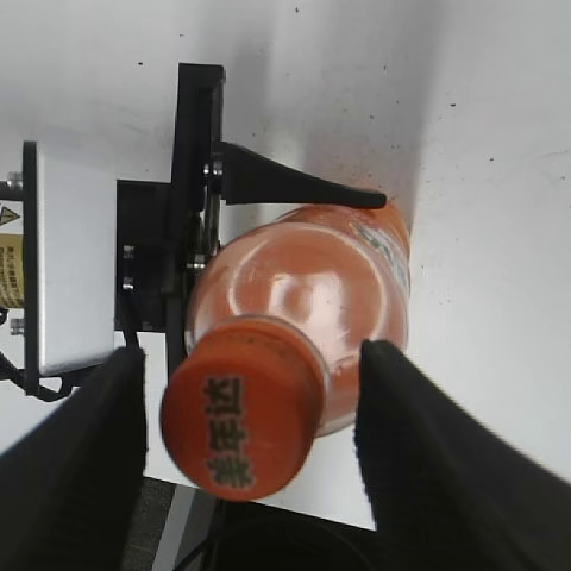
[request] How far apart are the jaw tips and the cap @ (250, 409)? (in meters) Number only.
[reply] 0.019
